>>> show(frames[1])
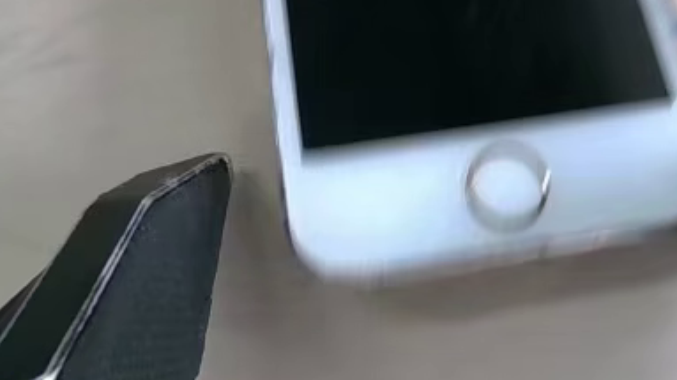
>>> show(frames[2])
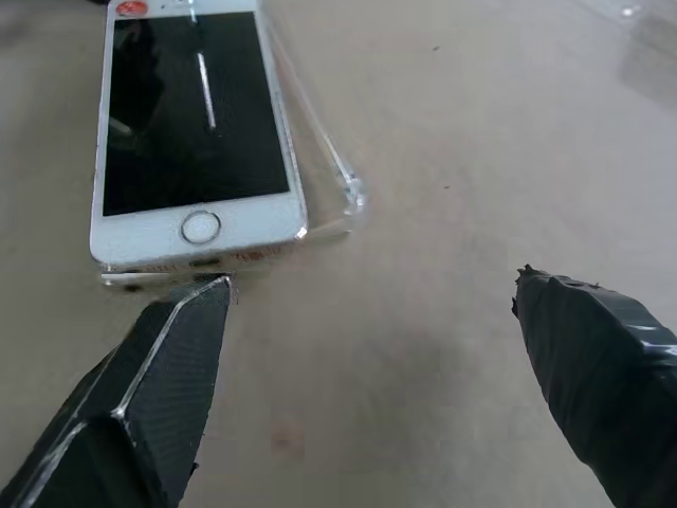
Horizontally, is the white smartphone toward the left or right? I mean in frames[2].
left
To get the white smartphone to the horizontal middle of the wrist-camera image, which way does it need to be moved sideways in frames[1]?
left
